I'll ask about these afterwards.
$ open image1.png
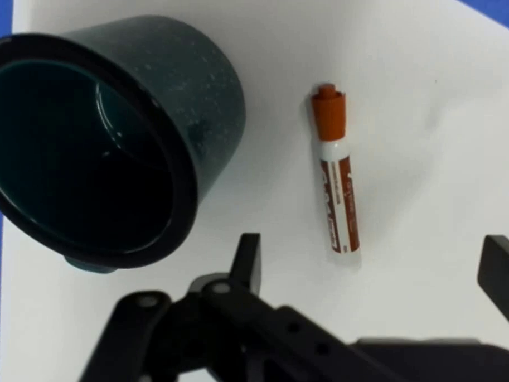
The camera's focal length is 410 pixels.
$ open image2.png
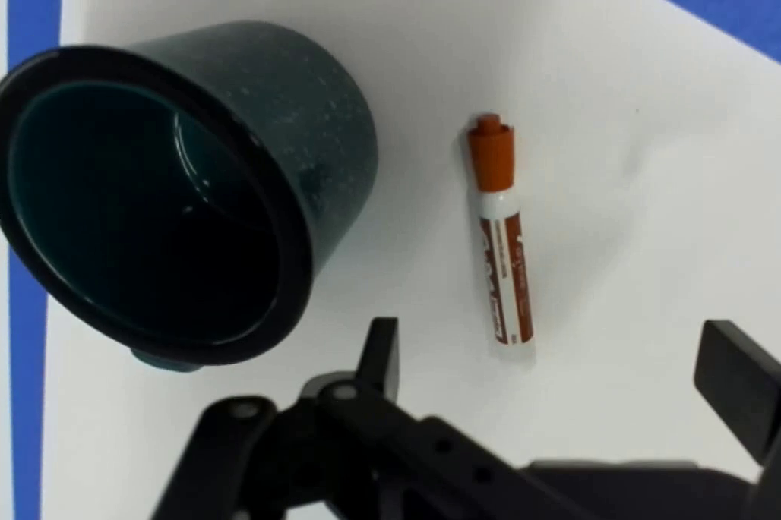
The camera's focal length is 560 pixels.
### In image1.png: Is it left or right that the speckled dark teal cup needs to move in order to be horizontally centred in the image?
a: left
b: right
b

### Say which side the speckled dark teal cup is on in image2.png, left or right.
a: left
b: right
a

